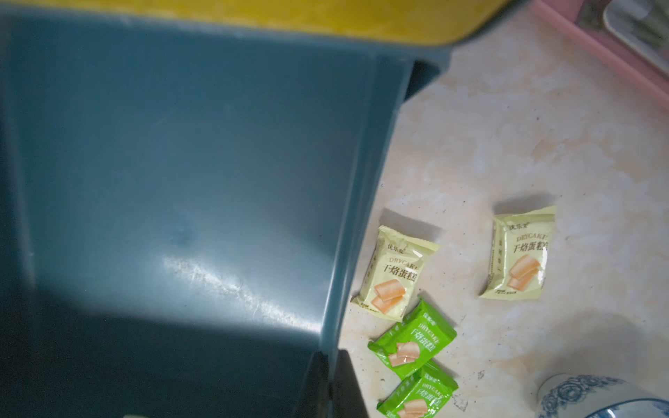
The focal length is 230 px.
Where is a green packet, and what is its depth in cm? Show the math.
Position in the image: (416, 338)
Endpoints: (384, 363), (441, 315)
Size in the image = √((441 − 384)² + (363 − 315)²) = 75 px
Real size ≈ 7.1 cm
Depth = focal length × real size / size in the image = 230 × 7.1 / 75 = 21.8 cm
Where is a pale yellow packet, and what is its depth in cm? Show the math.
Position in the image: (402, 253)
Endpoints: (379, 316), (409, 237)
Size in the image = √((409 − 379)² + (316 − 237)²) = 85 px
Real size ≈ 7.7 cm
Depth = focal length × real size / size in the image = 230 × 7.7 / 85 = 20.8 cm
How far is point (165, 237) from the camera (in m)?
0.124
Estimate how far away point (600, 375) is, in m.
0.249
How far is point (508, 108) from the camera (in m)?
0.190
